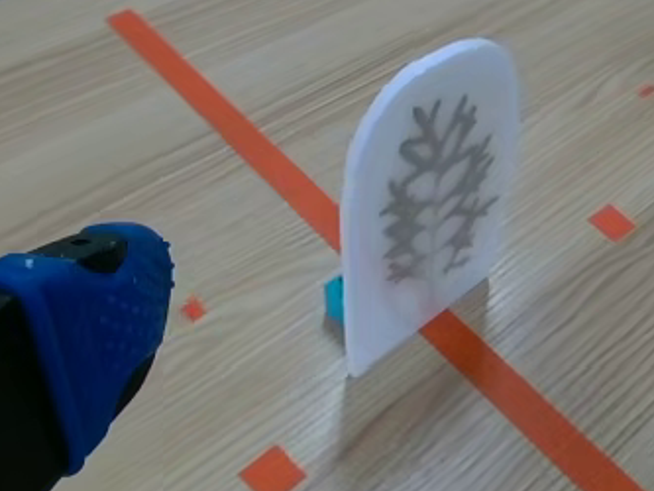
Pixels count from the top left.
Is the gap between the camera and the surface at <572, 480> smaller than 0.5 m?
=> yes
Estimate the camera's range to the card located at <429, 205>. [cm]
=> about 29.7 cm
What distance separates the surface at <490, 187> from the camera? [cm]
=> about 32.1 cm
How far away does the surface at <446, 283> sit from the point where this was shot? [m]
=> about 0.348 m
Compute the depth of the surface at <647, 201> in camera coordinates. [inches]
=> about 16.0 in
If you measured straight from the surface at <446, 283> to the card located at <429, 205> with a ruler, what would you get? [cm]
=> about 6.3 cm
